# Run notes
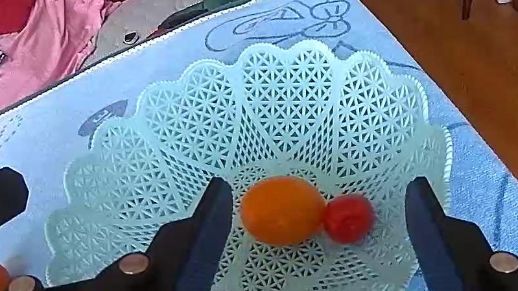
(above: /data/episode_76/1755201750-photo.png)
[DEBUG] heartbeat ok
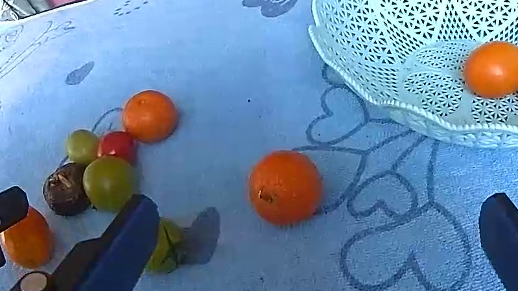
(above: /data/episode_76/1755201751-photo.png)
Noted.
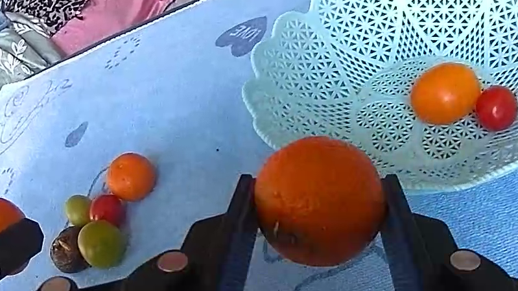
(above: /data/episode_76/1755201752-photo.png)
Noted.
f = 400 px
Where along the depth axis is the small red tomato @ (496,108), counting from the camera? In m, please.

I'd estimate 0.212 metres.

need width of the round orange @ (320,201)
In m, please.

Maybe 0.034 metres.

